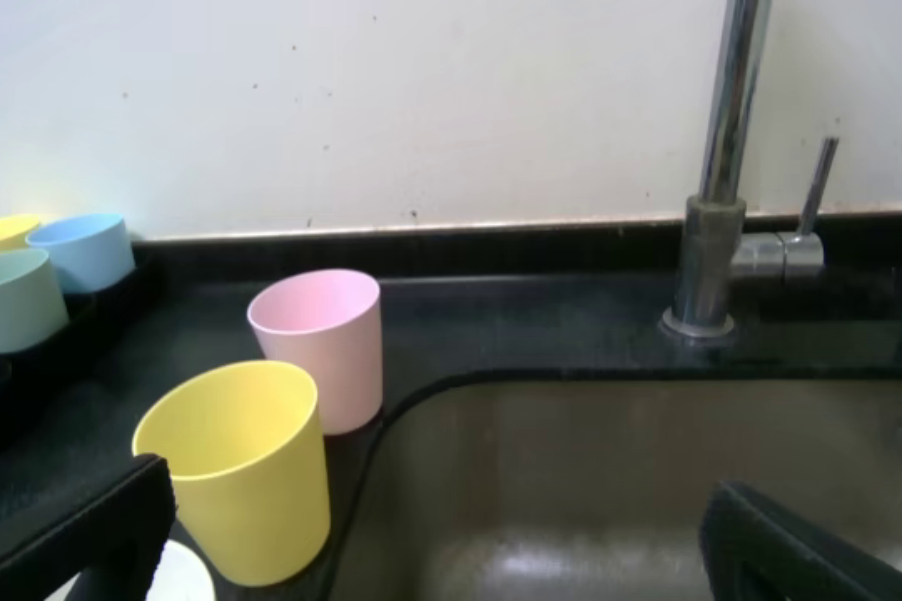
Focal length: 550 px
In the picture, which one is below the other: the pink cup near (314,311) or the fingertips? the fingertips
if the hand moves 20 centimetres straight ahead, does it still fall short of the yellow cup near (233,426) no
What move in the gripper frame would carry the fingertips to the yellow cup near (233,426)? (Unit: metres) 0.103 metres left / 0.104 metres down / 0.137 metres forward
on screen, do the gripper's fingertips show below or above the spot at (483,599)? above
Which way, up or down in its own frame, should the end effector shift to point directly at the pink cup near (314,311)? down
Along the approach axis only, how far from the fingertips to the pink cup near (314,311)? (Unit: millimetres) roughly 238 millimetres
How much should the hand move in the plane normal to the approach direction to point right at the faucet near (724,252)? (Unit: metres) 0.189 metres right / 0.067 metres down
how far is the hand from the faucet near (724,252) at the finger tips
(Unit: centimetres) roughly 34.2 centimetres
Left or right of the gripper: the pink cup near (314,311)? left
